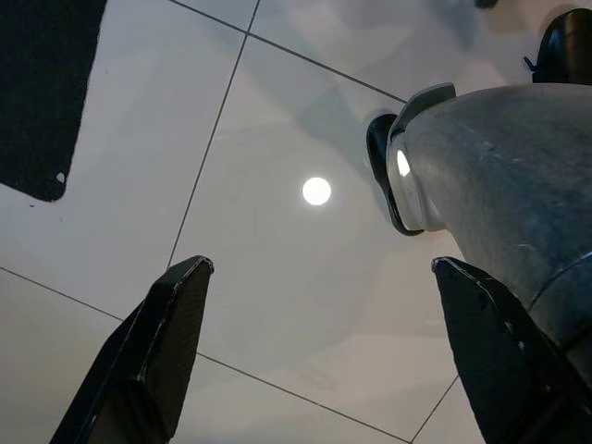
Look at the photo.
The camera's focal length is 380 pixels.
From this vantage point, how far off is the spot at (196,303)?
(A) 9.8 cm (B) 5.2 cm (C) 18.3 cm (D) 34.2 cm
A
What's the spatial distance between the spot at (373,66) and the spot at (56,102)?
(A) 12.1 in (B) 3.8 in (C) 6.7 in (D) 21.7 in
D
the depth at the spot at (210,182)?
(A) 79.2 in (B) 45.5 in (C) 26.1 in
C
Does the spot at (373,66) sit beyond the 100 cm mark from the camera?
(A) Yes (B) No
B
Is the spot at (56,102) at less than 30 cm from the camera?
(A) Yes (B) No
B
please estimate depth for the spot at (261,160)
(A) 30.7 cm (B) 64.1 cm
B
